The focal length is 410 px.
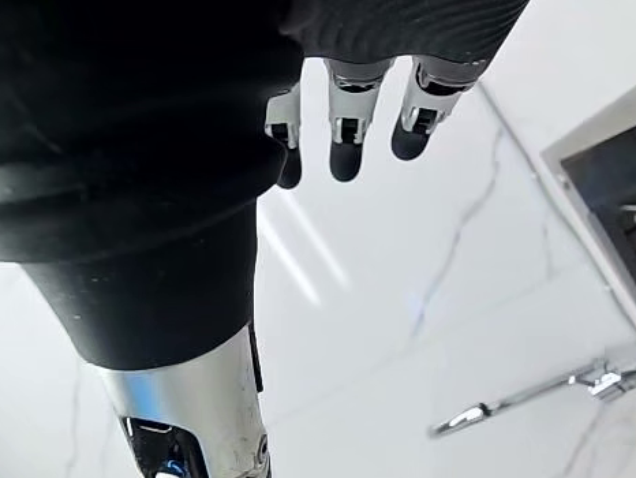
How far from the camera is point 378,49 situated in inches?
4.06

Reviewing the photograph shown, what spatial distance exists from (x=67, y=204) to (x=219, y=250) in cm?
2.1

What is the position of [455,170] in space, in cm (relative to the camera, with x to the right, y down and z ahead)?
(22.6, -11.2, 72.2)

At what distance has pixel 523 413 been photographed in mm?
686

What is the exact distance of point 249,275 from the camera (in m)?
0.07

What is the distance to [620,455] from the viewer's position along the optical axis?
0.65 m

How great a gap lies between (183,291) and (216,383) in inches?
0.81

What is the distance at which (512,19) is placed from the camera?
0.334 feet

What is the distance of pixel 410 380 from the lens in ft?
2.41

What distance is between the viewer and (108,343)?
0.06 meters

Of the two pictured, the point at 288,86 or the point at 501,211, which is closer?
the point at 288,86

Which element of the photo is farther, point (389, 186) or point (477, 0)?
point (389, 186)

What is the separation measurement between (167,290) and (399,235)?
27.87 inches

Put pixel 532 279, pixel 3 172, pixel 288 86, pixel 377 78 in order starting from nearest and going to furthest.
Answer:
1. pixel 3 172
2. pixel 288 86
3. pixel 377 78
4. pixel 532 279

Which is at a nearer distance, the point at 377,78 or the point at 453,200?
the point at 377,78

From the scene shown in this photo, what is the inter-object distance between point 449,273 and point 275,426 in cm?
44.9

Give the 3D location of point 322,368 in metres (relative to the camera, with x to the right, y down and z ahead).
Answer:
(0.010, 0.248, 0.772)

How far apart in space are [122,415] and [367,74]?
0.389 ft

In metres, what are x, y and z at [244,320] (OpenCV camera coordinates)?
(-0.013, 0.014, 0.072)

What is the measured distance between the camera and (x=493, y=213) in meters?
0.71

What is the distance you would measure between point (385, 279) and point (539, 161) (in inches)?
11.47

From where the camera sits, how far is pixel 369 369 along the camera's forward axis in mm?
752

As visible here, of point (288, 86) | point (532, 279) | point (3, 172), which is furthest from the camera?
point (532, 279)
